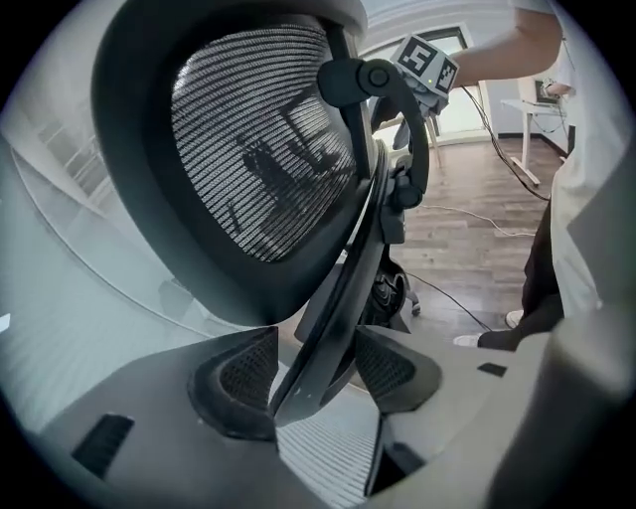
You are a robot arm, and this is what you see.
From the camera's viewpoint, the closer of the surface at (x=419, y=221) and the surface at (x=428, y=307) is the surface at (x=428, y=307).
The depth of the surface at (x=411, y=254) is 114.5 centimeters.
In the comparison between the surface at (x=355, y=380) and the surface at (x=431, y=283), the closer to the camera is the surface at (x=355, y=380).
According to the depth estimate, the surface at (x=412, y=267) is 107.1 centimeters from the camera.
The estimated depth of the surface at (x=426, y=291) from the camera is 88.3 centimeters.
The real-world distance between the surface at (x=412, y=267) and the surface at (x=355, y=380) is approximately 91.5 centimeters.
